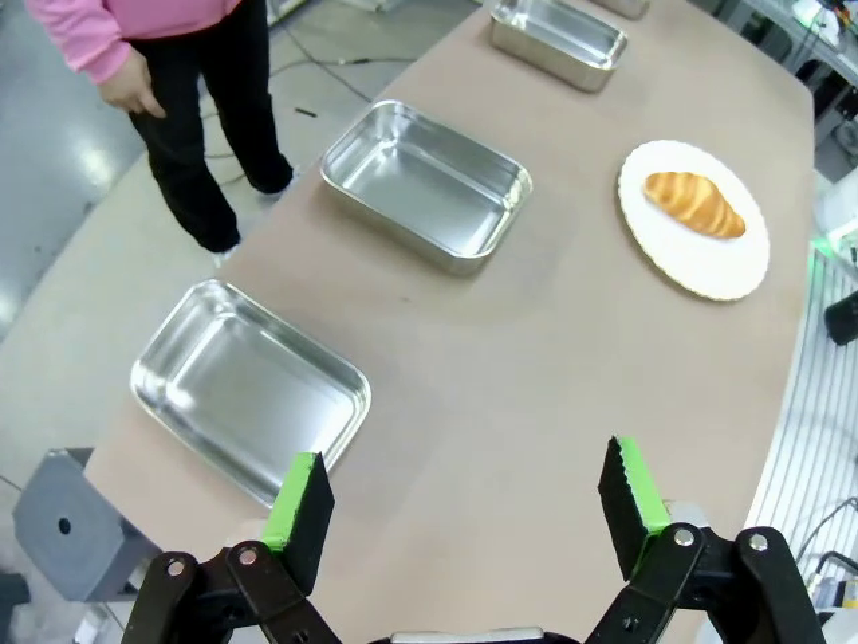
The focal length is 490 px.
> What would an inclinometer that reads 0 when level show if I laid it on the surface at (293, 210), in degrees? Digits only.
0
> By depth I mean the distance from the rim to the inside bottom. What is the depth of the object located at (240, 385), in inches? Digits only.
2.0
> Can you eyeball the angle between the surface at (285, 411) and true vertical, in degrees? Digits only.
89
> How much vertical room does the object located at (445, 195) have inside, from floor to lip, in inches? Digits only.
2.0
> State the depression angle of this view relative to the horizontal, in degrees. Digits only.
69
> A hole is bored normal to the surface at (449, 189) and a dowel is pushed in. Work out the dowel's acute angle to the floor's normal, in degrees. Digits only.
1
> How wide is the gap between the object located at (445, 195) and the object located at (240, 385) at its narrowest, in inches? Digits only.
4.8
